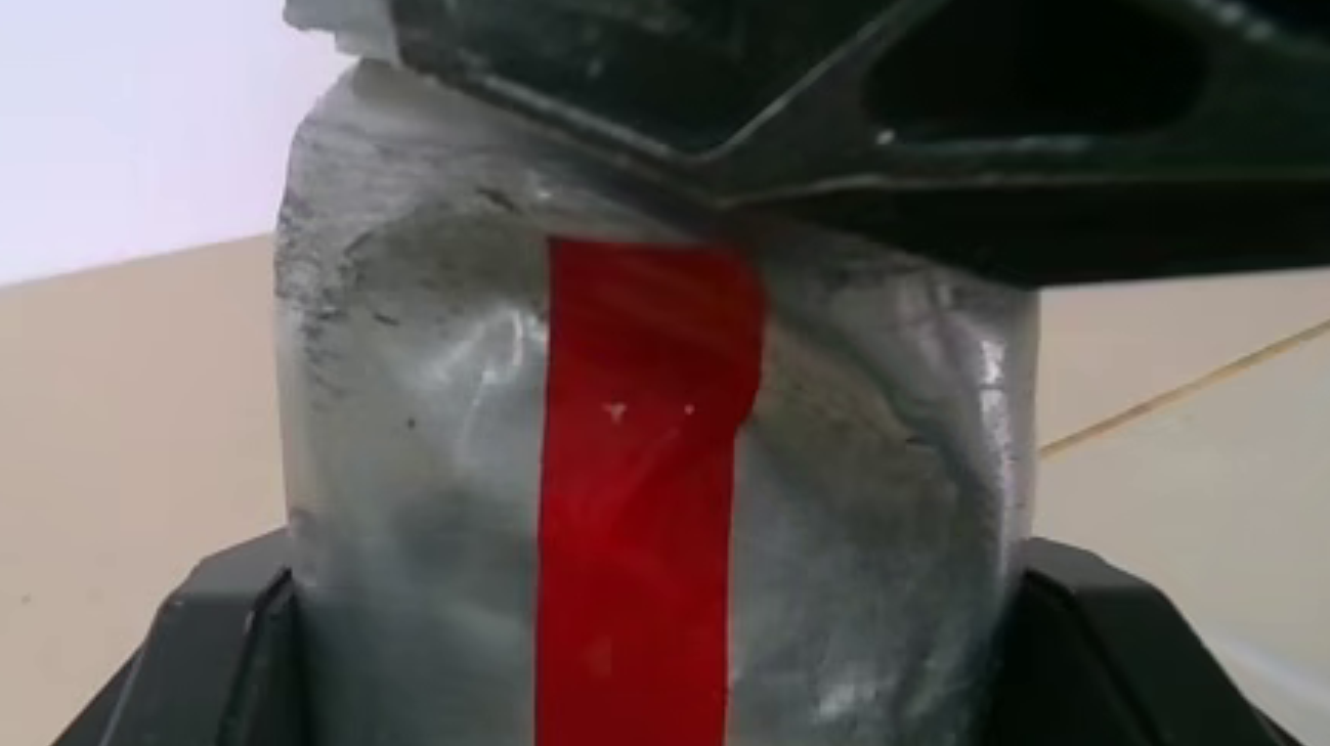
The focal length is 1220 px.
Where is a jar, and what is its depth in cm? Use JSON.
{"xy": [649, 520], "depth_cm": 6.8}
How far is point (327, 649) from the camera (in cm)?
8.1
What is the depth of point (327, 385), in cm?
7.4
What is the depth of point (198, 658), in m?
0.08
